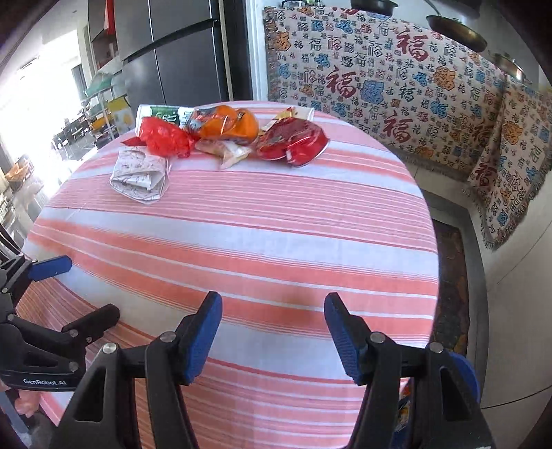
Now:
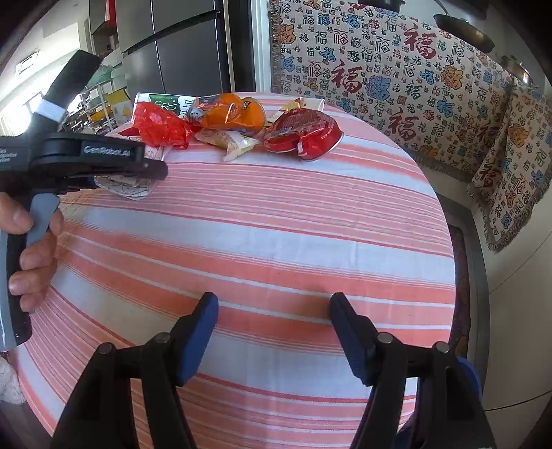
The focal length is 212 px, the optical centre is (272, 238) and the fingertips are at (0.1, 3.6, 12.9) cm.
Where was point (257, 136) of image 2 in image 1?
[251, 145]
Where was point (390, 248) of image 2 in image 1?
[371, 244]
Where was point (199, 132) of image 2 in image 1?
[198, 142]
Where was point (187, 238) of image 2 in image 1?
[189, 238]
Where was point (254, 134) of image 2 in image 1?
[248, 143]
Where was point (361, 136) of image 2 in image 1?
[350, 141]
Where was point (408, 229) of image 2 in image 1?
[391, 227]
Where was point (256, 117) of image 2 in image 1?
[249, 127]
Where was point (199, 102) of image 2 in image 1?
[197, 114]
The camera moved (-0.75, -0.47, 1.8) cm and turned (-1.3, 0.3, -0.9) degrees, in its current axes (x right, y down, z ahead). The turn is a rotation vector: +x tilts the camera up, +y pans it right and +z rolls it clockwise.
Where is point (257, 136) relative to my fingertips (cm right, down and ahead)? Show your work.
In image 1: (251, 145)
Lens distortion: small
With the camera's turn undone = (251, 145) rotated by (1.3, -0.3, 0.9) degrees = (251, 139)
Parallax in x = 251 - 257 = -6 px, too small to triangulate
Depth ~ 20.1 cm
Right of the camera ~ -1.5 cm
Down from the camera ~ -10.4 cm
From the fingertips = (right, down, depth) - fingertips = (-1.5, -10.4, 20.1) - (0.1, 3.6, 12.9) = (-1.6, -14.0, 7.2) cm
Between the fingers? no
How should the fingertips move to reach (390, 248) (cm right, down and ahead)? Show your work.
In image 1: (371, 244)
Lens distortion: too large to triangulate
Depth ~ 13.5 cm
Right of the camera ~ 8.4 cm
Down from the camera ~ 0.7 cm
From the fingertips = (right, down, depth) - fingertips = (8.4, 0.7, 13.5) - (0.1, 3.6, 12.9) = (8.3, -2.9, 0.6) cm
Between the fingers? no
